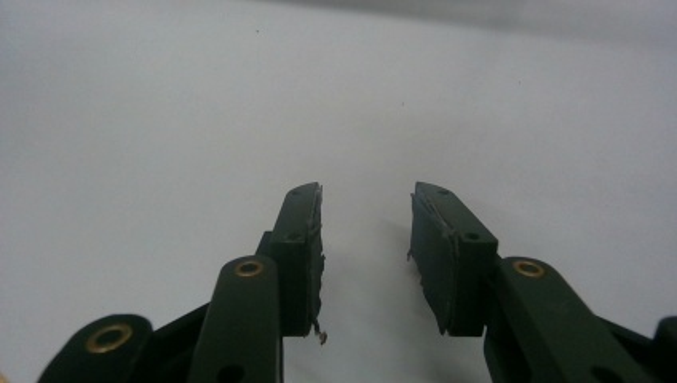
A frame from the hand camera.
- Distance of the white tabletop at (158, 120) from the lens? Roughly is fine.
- About 18 cm
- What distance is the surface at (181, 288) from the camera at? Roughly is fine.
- About 13 cm
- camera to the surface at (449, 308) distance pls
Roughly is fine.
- About 7 cm
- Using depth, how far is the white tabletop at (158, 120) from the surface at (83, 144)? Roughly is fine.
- About 4 cm
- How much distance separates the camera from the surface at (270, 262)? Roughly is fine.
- About 7 cm
